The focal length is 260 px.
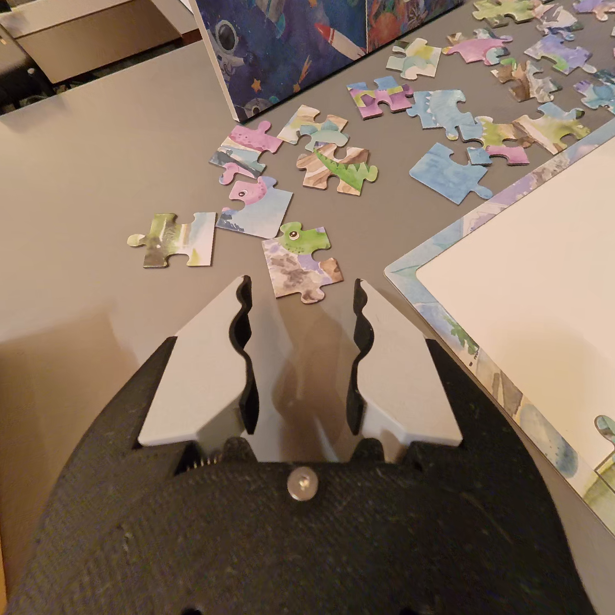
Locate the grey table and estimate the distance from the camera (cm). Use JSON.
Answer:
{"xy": [100, 159], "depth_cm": 21.4}

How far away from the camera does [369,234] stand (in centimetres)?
18.8

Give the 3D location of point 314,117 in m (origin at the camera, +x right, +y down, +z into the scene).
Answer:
(0.006, -0.168, 0.227)

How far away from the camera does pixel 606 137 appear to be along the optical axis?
0.214 meters

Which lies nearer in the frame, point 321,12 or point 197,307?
point 197,307

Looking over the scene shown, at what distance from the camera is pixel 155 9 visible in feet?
0.947

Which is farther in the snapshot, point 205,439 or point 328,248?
point 328,248

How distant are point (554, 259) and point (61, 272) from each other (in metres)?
0.340

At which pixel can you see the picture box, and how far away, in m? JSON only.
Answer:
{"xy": [282, 50], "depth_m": 0.209}

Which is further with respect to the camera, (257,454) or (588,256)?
(588,256)

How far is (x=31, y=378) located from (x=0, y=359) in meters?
0.026

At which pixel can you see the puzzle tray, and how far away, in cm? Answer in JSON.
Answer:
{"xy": [519, 266], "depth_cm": 17.6}

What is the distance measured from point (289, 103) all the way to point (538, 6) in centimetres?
30.5

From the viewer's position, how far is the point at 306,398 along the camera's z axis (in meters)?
0.150

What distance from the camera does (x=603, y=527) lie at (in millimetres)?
127

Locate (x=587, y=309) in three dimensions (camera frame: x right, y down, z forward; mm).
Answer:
(179, 1, 165)

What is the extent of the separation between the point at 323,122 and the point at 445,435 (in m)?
0.252

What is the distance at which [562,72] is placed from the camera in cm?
24.3

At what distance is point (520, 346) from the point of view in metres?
0.158

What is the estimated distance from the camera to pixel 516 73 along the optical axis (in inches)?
9.58
